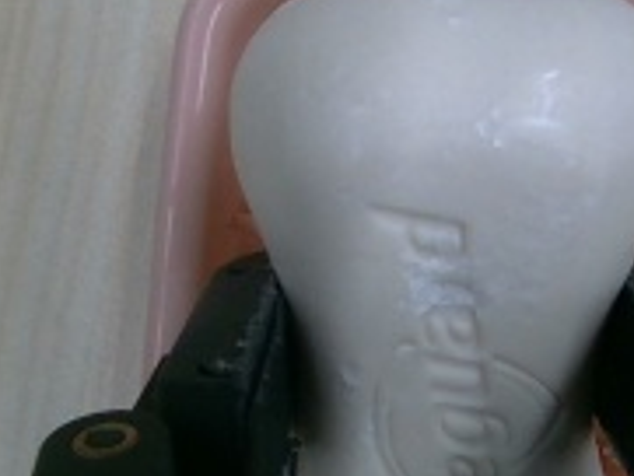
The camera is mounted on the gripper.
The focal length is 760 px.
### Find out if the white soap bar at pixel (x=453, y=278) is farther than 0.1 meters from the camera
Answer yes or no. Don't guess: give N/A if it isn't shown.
No

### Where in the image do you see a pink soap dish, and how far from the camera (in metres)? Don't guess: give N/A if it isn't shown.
(x=194, y=68), 0.123 meters

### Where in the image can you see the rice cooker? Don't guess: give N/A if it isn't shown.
N/A

